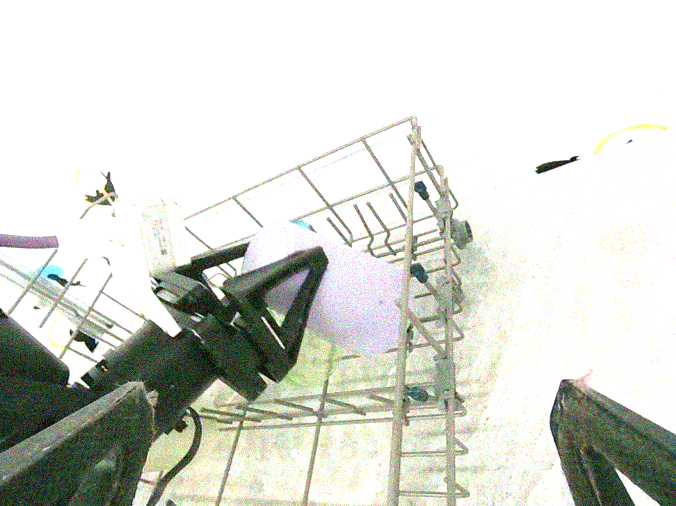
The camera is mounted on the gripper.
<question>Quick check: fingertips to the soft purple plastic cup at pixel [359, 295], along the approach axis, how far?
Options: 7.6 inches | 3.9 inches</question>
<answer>7.6 inches</answer>
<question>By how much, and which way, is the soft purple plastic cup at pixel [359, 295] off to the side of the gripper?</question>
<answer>0.3 inches to the right</answer>
